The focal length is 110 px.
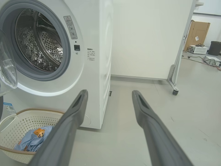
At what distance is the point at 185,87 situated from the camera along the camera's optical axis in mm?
1135

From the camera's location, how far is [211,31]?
256.8cm

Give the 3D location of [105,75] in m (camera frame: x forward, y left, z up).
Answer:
(0.590, 0.028, 0.039)

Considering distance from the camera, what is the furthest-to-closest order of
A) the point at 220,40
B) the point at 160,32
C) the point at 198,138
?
1. the point at 220,40
2. the point at 160,32
3. the point at 198,138

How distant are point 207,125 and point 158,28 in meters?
0.769

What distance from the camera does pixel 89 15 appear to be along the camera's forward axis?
372 millimetres

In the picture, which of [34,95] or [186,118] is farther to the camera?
[186,118]

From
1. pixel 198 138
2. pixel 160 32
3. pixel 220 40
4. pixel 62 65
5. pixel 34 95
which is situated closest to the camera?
pixel 62 65

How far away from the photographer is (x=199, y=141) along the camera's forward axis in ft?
1.942

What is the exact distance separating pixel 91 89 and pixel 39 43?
1.870ft

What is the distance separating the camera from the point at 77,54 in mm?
453

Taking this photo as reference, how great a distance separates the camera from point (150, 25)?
0.930 meters

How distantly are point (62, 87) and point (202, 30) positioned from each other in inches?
124.80

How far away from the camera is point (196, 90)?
1.101 meters

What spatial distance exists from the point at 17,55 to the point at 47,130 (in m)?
0.389

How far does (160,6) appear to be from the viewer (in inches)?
34.16

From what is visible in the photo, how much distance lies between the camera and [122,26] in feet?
3.109

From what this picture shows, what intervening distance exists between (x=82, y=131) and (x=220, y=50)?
318.8 cm

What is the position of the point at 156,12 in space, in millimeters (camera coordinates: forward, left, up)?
(888, -340, 528)

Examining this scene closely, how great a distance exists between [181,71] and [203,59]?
903 millimetres

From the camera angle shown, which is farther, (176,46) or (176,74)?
(176,74)

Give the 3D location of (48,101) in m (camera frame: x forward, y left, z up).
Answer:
(0.545, 0.310, -0.091)

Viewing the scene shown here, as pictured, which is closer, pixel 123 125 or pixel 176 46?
pixel 123 125
